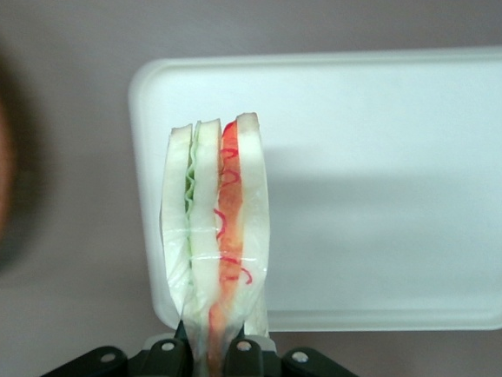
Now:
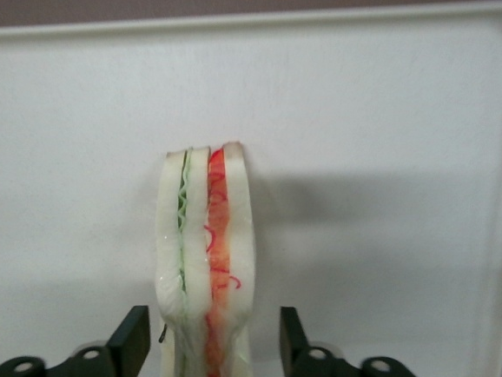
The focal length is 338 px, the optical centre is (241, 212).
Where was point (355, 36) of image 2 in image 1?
[448, 66]
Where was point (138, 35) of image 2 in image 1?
[303, 61]
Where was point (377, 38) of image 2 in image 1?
[462, 67]
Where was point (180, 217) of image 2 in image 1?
moved
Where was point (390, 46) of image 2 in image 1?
[471, 73]
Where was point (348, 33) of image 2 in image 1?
[443, 63]
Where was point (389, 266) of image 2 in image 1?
[455, 223]
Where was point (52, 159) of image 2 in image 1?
hidden
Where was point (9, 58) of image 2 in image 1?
[215, 75]
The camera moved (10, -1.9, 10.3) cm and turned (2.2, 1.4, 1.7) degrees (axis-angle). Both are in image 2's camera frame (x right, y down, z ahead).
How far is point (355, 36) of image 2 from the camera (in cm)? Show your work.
Same point in image 1: (448, 66)
Lens distortion: small
Without the rotation = (448, 66) rotated by (-2.2, -1.4, -1.7) degrees = (430, 77)
Parallax in x = 430 - 355 = 75 px
Pixels from centre = 430 - 241 = 189 px
Depth = (focal length × move right - pixels from centre × move ahead) / parallax = (338 × 10 - 189 × 10.3) / 75 = (3380 - 1946.7) / 75 = 1433.3 / 75 = 19.1 cm
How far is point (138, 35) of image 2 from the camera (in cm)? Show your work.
Same point in image 1: (303, 61)
Lens distortion: small
Without the rotation = (303, 61) rotated by (-2.2, -1.4, -1.7) degrees = (289, 75)
Parallax in x = 289 - 138 = 151 px
Pixels from centre = 289 - 241 = 48 px
Depth = (focal length × move right - pixels from centre × move ahead) / parallax = (338 × 10 - 48 × 10.3) / 151 = (3380 - 494.4) / 151 = 2885.6 / 151 = 19.1 cm
